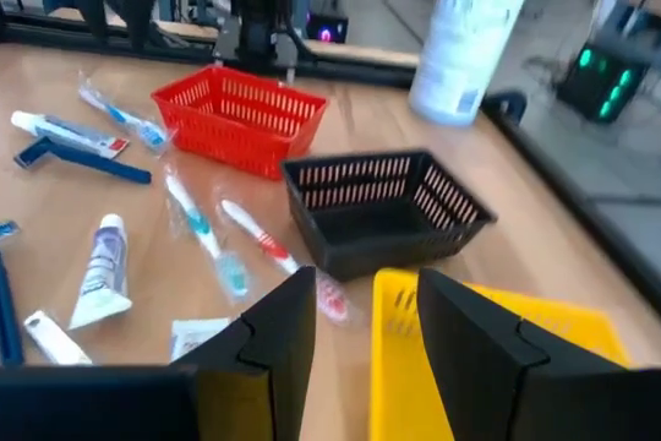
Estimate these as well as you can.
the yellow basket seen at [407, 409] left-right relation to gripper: right
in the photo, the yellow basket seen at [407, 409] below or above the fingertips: below
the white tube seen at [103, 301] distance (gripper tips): 207 mm
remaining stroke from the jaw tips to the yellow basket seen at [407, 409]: 89 mm
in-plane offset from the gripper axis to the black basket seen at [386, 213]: 40 mm right, 77 mm down
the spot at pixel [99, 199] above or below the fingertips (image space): above
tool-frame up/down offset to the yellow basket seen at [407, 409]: 138 mm down
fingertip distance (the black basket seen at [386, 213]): 285 mm
